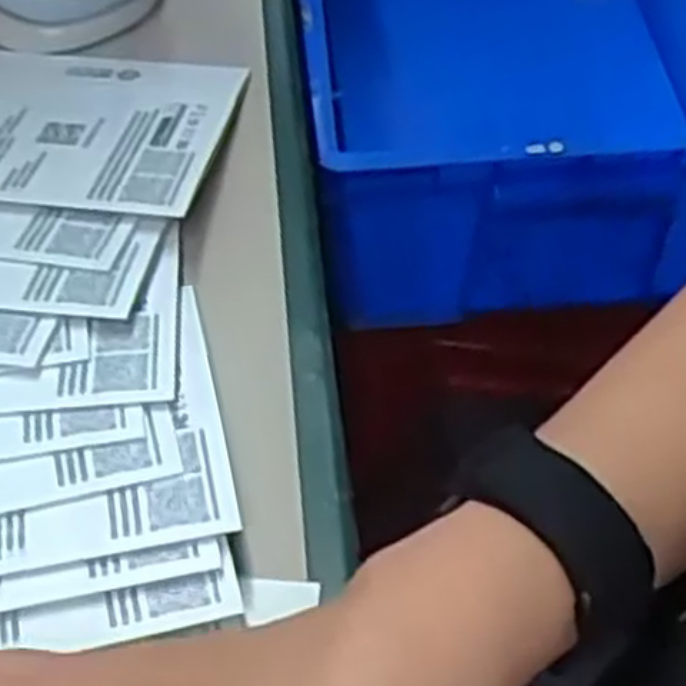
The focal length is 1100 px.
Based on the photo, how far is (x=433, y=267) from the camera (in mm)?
683

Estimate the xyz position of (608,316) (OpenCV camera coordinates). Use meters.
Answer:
(0.176, -0.017, 0.750)

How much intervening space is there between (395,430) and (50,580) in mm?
591

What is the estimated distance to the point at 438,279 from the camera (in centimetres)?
69.2

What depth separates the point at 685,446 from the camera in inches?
11.94

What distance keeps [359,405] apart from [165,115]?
18.11 inches

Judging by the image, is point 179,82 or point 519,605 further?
point 179,82

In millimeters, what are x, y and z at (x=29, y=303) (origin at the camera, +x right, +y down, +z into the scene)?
(-101, -13, 349)

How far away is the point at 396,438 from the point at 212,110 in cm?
48.8

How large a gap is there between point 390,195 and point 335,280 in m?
0.073

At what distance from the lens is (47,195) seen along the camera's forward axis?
381 millimetres

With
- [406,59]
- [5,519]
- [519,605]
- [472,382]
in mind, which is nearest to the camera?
[519,605]

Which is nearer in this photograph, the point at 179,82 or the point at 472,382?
the point at 179,82

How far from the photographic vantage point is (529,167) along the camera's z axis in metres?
0.630

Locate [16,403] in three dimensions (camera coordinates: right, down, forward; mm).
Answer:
(-98, 18, 327)

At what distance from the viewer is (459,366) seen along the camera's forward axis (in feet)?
2.611

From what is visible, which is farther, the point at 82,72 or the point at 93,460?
the point at 82,72

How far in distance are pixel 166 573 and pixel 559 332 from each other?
510 mm

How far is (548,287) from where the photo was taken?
0.712m

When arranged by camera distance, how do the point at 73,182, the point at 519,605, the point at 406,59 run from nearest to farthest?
the point at 519,605
the point at 73,182
the point at 406,59

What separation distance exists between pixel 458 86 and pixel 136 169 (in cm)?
78.7

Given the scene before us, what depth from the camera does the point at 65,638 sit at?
283 mm

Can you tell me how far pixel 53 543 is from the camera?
294 millimetres
